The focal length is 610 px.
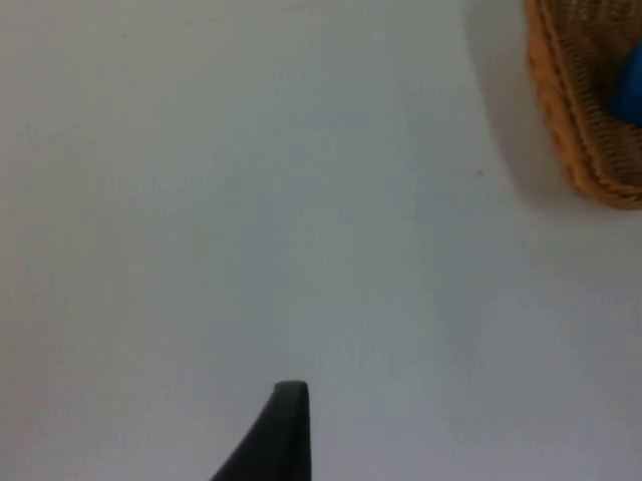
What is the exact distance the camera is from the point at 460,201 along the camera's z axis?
446 millimetres

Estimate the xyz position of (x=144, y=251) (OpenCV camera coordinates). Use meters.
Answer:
(-0.120, 0.000, 0.411)

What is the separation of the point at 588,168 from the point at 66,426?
1.180ft

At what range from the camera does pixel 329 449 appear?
14.77 inches

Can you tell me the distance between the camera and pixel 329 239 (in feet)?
1.396

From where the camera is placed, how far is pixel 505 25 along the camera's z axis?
508mm

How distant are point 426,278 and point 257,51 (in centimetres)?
21.8

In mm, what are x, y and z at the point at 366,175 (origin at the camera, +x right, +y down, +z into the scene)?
(30, -55, 447)

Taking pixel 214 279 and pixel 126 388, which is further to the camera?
pixel 214 279

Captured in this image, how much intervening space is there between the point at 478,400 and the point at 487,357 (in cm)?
2.9

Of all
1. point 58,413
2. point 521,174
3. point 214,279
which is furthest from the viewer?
point 521,174

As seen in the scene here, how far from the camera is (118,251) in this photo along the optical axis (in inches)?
16.11

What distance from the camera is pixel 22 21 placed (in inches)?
18.39

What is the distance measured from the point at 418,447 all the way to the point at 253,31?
33.0 centimetres

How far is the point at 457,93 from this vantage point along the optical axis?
47.9cm

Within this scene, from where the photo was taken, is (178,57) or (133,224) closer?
(133,224)

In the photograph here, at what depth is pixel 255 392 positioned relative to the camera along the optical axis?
38.4 cm

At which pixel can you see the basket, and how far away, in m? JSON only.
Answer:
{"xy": [581, 120], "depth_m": 0.405}
